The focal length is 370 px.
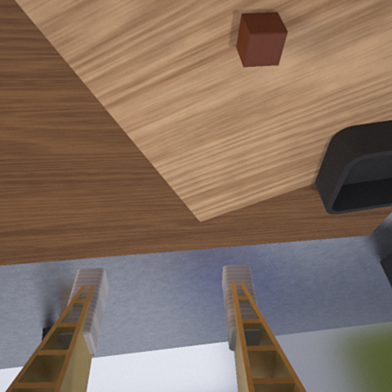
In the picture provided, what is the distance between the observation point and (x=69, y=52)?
0.915 ft

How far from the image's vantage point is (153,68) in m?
0.301

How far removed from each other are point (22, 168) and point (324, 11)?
0.306 metres

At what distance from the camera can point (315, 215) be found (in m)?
0.545

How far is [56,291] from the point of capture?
103.60 inches

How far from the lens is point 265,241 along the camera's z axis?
59.2cm

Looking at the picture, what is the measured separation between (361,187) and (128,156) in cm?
29.6

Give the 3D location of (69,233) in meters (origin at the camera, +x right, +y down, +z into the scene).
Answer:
(-0.166, 0.048, 0.484)

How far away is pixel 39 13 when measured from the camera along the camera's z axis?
9.92 inches

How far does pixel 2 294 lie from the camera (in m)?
2.535

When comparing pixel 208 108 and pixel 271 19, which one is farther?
pixel 208 108

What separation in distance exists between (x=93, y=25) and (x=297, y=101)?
0.195 m

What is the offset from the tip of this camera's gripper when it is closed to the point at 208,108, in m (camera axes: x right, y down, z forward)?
(0.024, -0.112, 0.201)

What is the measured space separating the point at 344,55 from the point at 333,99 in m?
0.049

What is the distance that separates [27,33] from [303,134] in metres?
0.272

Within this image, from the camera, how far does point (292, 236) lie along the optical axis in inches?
23.24

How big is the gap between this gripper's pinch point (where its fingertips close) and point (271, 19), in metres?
0.213

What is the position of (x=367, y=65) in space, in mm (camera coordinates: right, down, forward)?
(151, -115, 334)

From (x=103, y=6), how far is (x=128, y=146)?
5.55 inches

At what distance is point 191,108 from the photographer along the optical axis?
1.125ft

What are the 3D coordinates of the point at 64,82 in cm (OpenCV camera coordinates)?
(-10.6, -9.2, 30.0)
